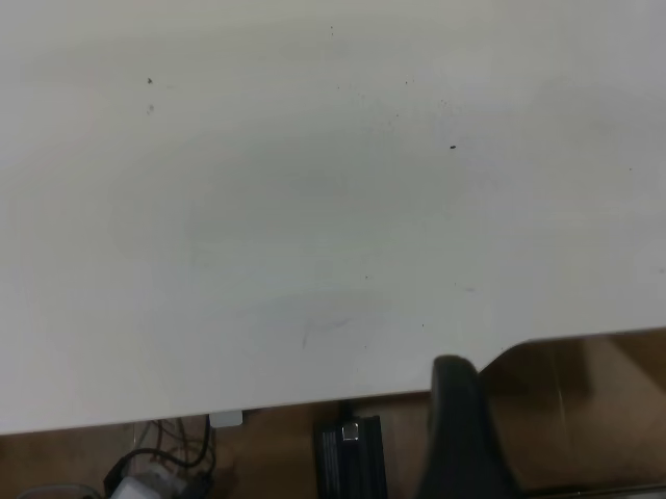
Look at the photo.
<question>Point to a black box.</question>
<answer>column 348, row 456</answer>
